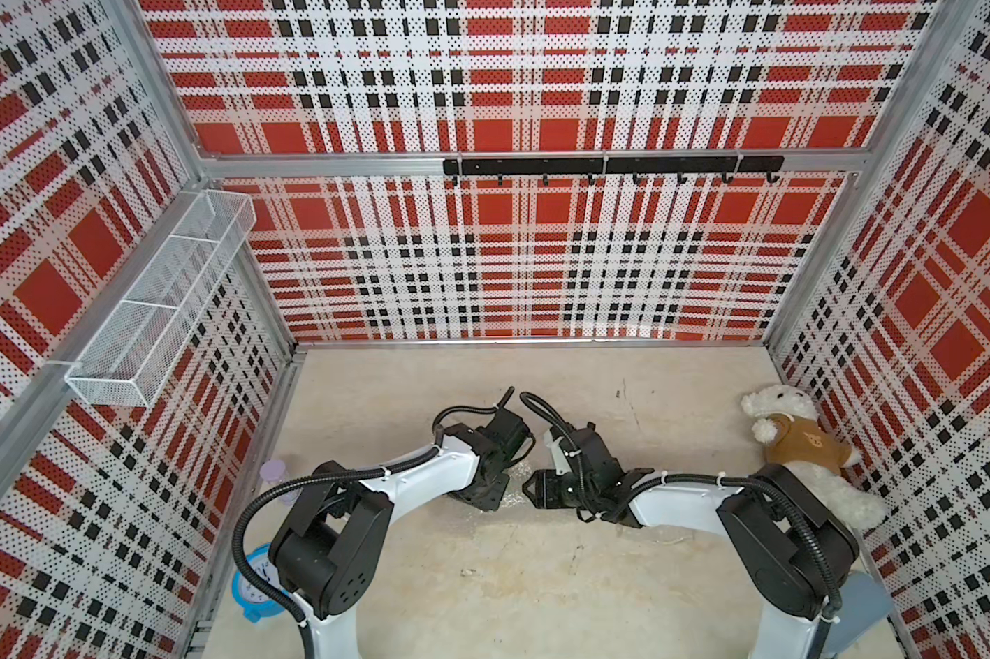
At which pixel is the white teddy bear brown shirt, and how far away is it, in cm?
(785, 419), 98.0 cm
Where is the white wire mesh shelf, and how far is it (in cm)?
(180, 275), 81.5 cm
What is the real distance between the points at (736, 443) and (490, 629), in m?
0.632
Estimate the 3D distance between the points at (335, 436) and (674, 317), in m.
0.831
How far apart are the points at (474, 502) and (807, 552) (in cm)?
48.7
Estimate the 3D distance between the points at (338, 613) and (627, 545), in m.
0.558
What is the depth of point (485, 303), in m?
1.210
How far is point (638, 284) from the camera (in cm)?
117.3
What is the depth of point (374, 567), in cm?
53.3
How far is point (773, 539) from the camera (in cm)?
49.4
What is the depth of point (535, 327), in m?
1.276
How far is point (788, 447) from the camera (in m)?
0.949
